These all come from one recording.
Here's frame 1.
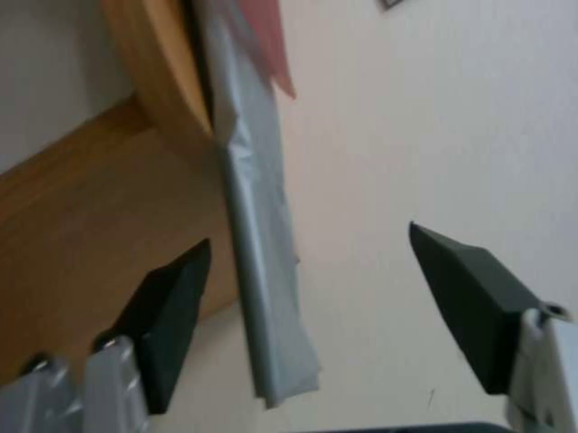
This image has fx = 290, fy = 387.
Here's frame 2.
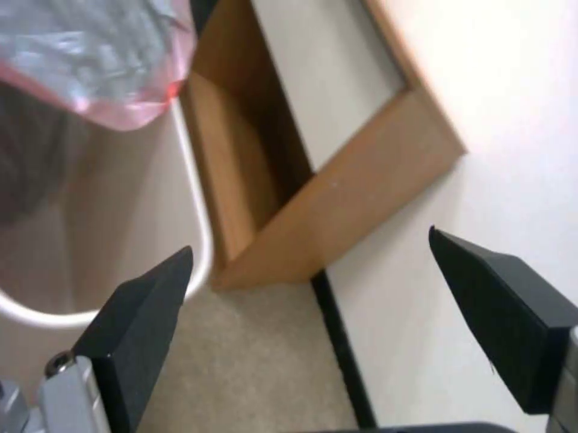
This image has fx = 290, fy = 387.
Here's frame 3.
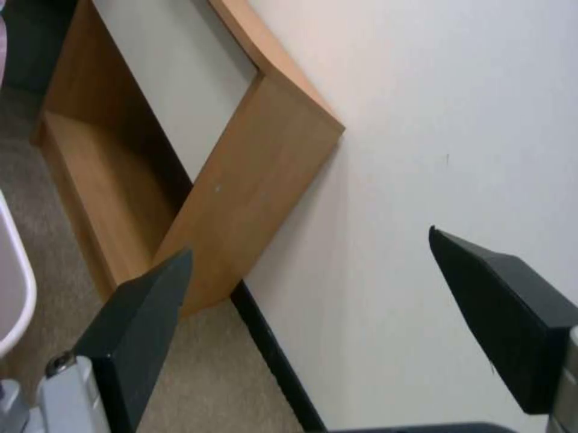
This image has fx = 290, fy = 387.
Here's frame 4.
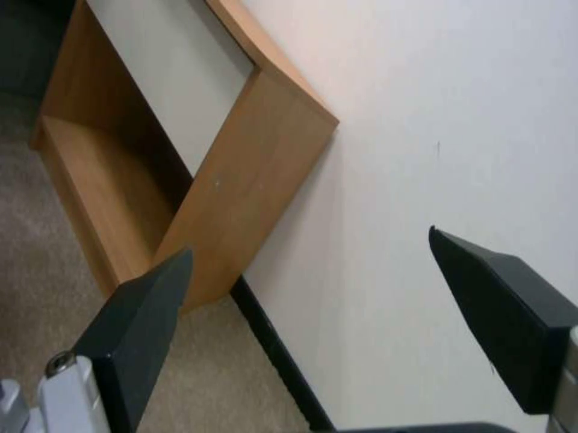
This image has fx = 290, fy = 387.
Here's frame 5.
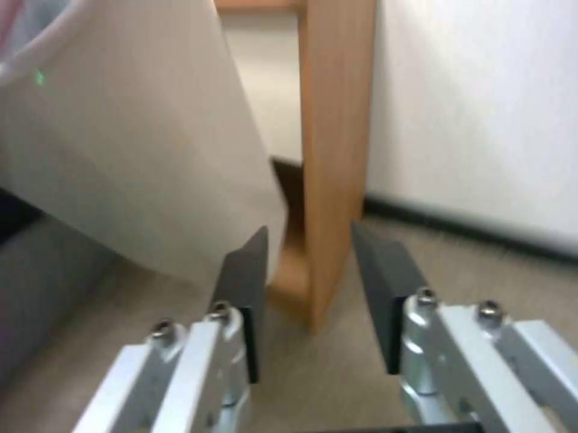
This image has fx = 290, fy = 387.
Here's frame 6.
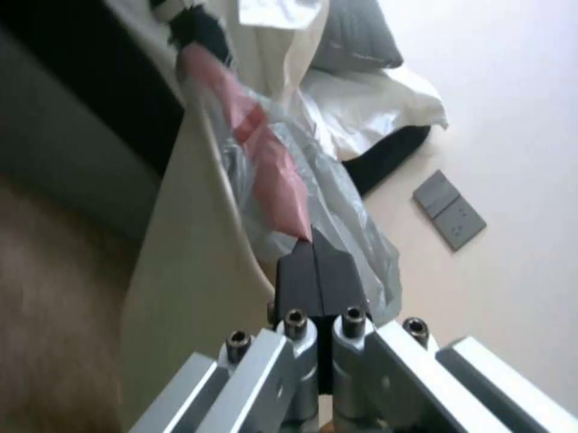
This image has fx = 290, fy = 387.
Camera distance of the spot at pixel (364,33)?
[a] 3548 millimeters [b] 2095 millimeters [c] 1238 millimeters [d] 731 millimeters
[d]
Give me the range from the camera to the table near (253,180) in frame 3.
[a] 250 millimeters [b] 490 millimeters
[b]
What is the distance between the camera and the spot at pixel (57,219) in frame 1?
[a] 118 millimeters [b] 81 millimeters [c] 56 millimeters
[a]
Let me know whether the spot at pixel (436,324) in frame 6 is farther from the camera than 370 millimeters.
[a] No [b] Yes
[b]
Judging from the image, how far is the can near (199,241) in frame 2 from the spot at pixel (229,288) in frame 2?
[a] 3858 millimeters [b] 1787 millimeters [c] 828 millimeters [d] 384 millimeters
[d]
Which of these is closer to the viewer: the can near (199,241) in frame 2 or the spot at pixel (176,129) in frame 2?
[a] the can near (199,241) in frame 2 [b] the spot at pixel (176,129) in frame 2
[a]
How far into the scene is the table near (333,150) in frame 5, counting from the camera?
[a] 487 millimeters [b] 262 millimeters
[a]
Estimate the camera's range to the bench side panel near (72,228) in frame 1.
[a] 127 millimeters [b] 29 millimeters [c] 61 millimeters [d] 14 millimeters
[a]
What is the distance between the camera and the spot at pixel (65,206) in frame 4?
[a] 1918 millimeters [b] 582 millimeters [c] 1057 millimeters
[b]
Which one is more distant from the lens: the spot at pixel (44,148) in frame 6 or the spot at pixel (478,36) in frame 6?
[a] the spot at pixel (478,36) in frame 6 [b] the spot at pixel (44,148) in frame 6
[a]
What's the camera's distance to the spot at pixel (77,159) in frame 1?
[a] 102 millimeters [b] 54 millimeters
[a]
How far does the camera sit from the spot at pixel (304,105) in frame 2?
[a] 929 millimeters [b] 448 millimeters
[b]
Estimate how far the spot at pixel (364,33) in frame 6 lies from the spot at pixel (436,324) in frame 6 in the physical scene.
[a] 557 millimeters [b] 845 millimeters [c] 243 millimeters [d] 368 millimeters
[a]
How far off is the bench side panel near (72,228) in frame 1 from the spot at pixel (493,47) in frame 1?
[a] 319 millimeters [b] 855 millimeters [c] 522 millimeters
[c]
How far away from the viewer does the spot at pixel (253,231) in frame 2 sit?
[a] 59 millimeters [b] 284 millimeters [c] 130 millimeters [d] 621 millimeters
[d]
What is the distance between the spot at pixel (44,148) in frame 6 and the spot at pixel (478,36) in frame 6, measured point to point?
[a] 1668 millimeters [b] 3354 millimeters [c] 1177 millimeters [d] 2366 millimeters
[c]
